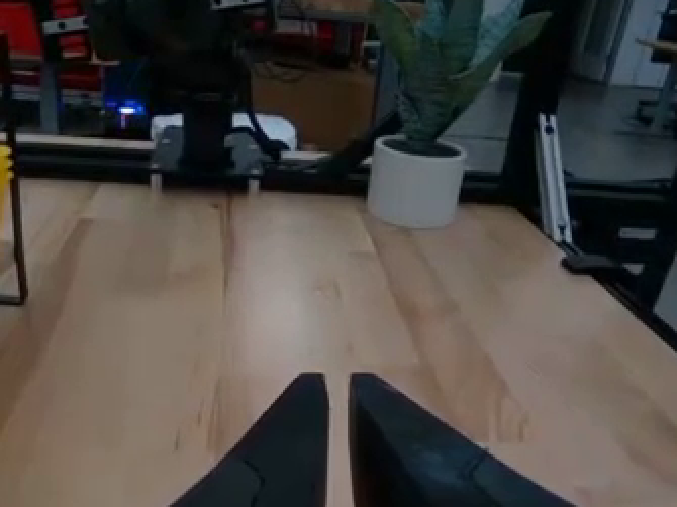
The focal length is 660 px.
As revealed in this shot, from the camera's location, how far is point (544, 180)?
29.97 inches

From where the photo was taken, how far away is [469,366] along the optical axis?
462 millimetres

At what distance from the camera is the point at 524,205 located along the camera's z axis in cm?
81.2

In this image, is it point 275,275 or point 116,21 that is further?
point 275,275

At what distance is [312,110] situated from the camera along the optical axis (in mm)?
2613

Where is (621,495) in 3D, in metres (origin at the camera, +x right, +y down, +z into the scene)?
(0.153, 0.132, 0.357)

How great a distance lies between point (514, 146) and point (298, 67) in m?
2.046

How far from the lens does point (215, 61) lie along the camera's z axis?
677mm

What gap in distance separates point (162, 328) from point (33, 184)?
346 millimetres

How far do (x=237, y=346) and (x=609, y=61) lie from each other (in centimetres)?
507.3

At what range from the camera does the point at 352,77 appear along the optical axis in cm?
259.9

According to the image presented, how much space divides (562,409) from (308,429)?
1.258 ft

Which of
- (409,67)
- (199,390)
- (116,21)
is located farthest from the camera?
(409,67)

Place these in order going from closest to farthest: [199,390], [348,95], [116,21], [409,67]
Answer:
[199,390], [116,21], [409,67], [348,95]

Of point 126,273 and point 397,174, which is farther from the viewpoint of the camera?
point 397,174

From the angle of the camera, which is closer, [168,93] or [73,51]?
[73,51]

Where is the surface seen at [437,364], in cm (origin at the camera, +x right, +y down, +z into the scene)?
(6.8, 7.8, 45.7)

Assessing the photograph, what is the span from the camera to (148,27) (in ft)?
1.501

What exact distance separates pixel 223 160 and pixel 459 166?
0.875ft

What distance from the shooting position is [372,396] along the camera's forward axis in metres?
0.096

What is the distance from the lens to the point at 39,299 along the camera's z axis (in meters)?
0.471

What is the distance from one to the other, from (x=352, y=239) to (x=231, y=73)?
222mm

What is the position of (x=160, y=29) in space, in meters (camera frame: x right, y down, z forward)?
(-0.127, -0.158, 0.465)
